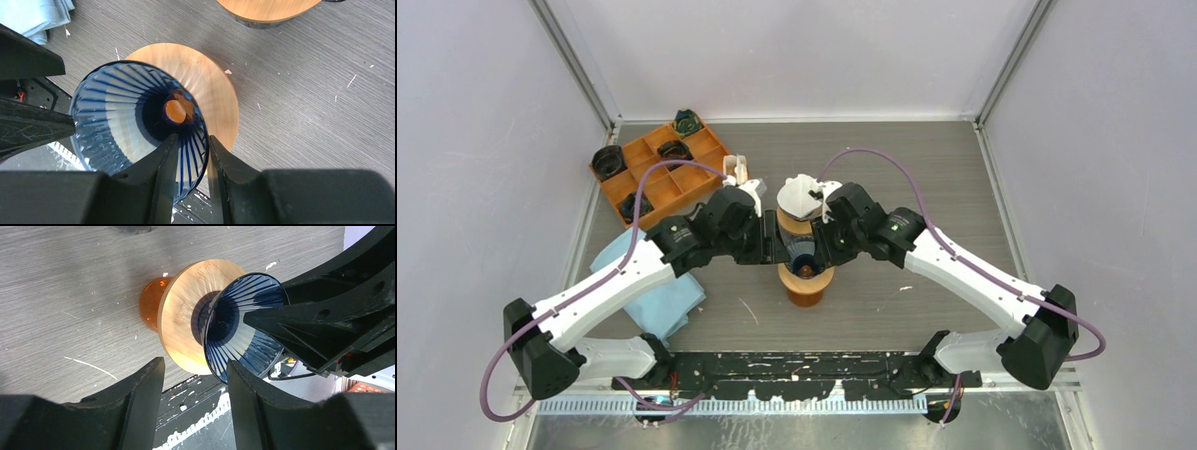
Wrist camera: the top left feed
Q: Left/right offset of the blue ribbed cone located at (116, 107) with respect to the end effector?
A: Left: 5.6 cm
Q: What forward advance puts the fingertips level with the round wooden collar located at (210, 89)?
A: 3.2 cm
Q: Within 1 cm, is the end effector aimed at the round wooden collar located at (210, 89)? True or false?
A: False
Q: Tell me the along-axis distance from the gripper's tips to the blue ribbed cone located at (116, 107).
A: 1.9 cm
